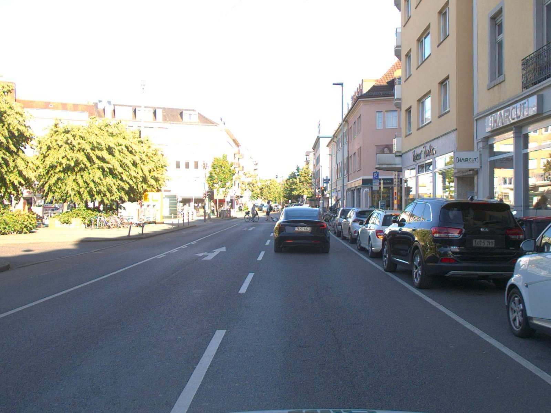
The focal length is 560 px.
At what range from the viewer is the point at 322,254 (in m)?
18.0

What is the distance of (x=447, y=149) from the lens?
79.3ft

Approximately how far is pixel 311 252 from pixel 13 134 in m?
17.5

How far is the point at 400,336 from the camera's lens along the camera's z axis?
6513mm

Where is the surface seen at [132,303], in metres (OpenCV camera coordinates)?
(-2.23, 1.44, 8.82)

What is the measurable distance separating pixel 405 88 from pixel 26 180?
70.5 feet

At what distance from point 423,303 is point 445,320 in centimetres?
140

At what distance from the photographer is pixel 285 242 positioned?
681 inches

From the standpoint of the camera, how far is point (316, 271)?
43.5 ft

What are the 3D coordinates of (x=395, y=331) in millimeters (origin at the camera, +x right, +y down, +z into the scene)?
(1485, 1477, 6833)

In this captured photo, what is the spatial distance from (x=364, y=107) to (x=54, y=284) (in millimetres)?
44328

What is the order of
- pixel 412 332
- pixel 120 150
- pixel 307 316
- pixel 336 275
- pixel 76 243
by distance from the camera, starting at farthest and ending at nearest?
pixel 120 150 → pixel 76 243 → pixel 336 275 → pixel 307 316 → pixel 412 332

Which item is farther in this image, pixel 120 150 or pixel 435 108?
pixel 120 150

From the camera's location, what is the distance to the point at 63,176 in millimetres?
34670

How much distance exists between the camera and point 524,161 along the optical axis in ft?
54.8

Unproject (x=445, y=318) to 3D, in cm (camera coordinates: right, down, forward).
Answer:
(234, 147, 756)

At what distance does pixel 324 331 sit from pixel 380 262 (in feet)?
29.4

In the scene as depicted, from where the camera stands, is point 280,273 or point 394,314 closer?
point 394,314

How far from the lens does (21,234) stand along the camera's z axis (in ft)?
97.2

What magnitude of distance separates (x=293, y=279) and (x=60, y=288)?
4.58m

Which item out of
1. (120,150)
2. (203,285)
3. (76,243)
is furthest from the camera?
(120,150)

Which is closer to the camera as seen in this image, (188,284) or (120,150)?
(188,284)

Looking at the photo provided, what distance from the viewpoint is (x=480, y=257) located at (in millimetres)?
9550
